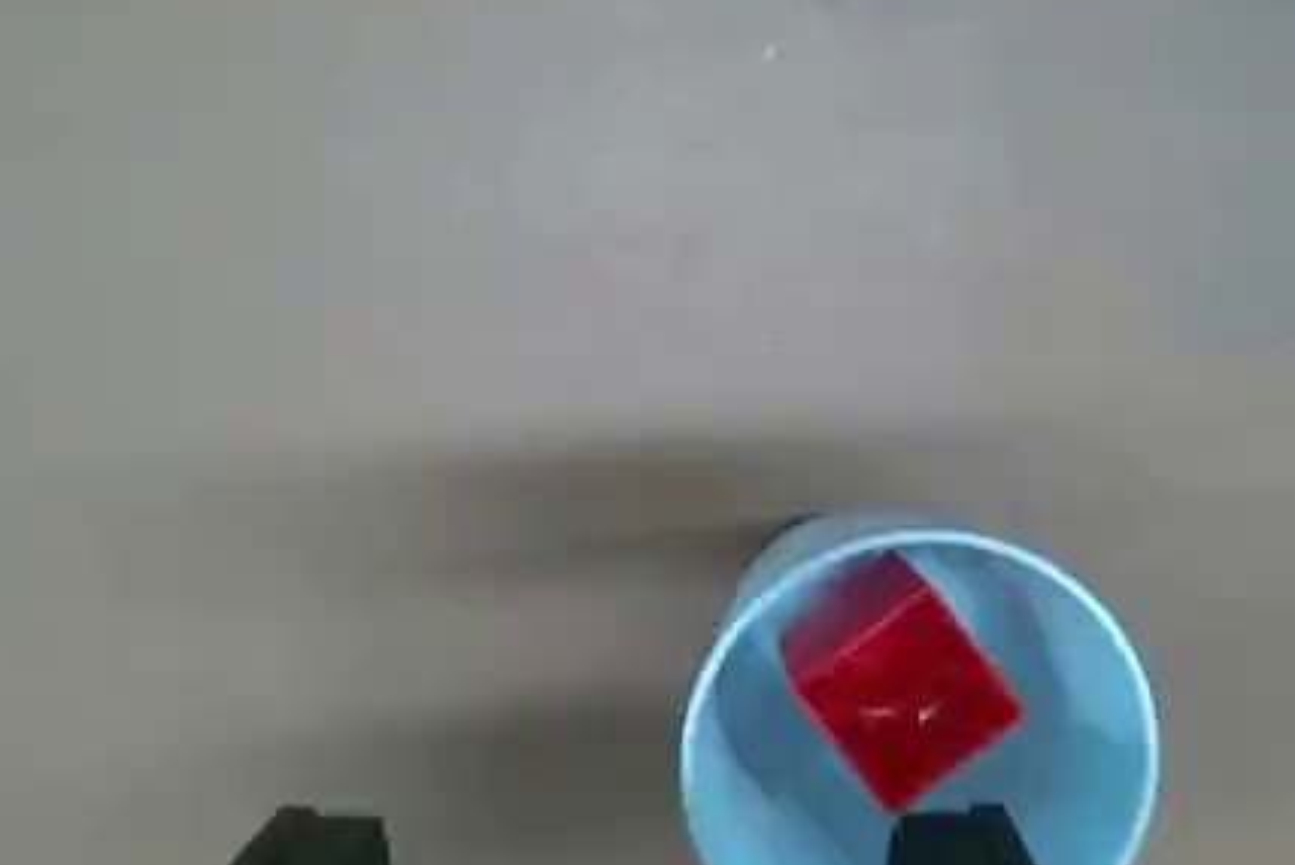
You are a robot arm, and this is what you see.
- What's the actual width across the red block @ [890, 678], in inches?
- Best guess: 1.2 in.
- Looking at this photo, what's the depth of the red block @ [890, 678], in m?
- The depth is 0.211 m.
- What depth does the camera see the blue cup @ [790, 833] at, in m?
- I'd say 0.222 m.
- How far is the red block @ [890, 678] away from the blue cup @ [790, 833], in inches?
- Estimated: 1.5 in.
